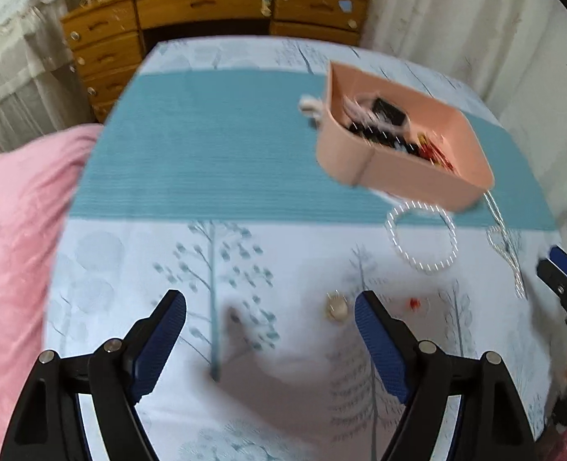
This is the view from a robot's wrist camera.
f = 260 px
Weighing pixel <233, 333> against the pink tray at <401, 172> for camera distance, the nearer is pixel <233, 333>.
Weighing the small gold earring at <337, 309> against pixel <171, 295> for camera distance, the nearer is pixel <171, 295>.
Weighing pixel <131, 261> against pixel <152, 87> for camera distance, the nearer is pixel <131, 261>.
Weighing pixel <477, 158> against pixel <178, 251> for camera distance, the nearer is pixel <178, 251>.
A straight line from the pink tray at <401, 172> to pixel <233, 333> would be 168 mm long.
